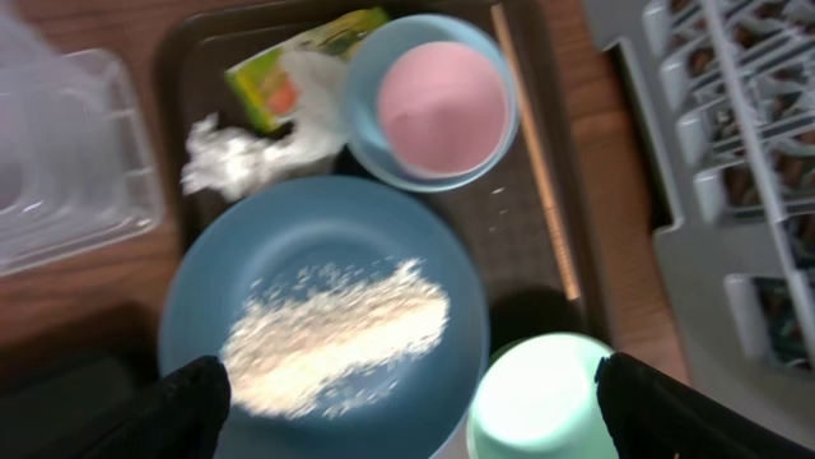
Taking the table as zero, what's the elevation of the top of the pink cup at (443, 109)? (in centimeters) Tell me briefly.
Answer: Its top is 8.9 centimeters up.
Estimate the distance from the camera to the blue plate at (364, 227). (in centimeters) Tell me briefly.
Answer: 29.8 centimeters or so.
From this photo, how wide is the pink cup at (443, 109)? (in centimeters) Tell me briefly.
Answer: Something like 7.4 centimeters.
